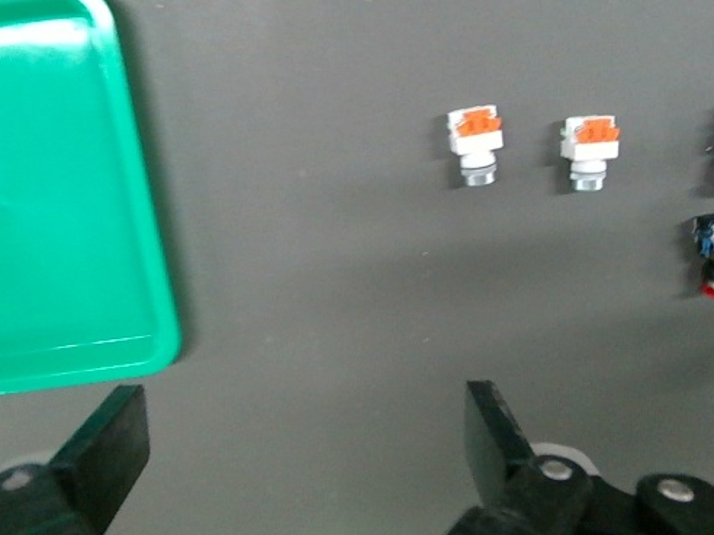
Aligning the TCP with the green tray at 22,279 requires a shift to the left.
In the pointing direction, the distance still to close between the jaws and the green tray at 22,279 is 33.1 centimetres.
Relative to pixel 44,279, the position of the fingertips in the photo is lower.
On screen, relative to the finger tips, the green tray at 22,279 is higher.
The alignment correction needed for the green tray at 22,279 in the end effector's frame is 27.7 centimetres to the left and 2.9 centimetres down.
